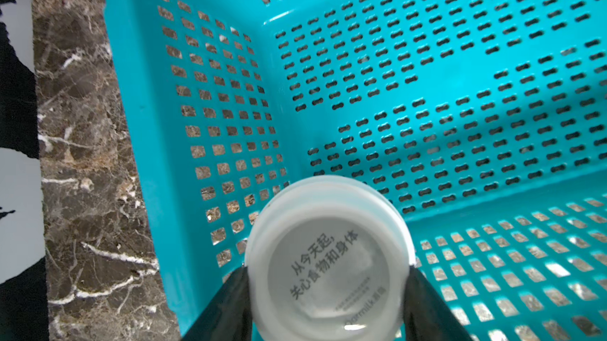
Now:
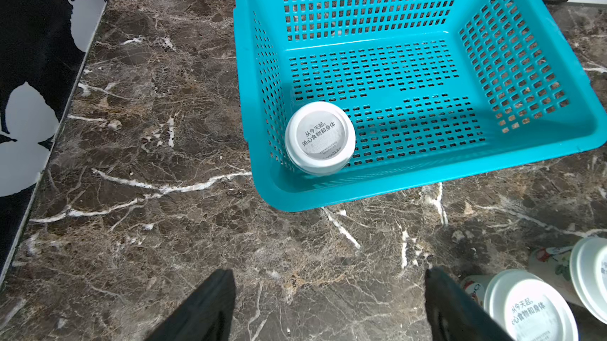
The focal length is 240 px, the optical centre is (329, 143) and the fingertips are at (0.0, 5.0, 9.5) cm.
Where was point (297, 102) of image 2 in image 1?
[298, 115]
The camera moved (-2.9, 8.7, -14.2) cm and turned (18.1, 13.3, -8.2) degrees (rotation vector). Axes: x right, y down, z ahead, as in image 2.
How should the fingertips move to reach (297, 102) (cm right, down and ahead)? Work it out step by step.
Same point in image 1: (298, 115)
Lens distortion: small
Corrected for the turn = (298, 115) rotated by (-18.1, -13.3, 8.2) degrees = (237, 184)
Parallax in y = 184 − 102 = 82 px
Pixels from centre = 184 − 143 = 41 px
Depth = (focal length × move down − pixels from centre × move ahead) ÷ parallax = (240 × 8.7 − 41 × (-14.2)) ÷ 82 = (2088 − (-582.2)) ÷ 82 = 2670.2 ÷ 82 = 32.6 cm
Right of the camera ≈ -4.3 cm
Down from the camera ≈ -5.2 cm
Offset = (right, down, depth) − fingertips = (-4.3, -5.2, 32.6) − (0.0, 5.0, 9.5) = (-4.3, -10.2, 23.1) cm
If I closed now, would that point be between the fingertips? no
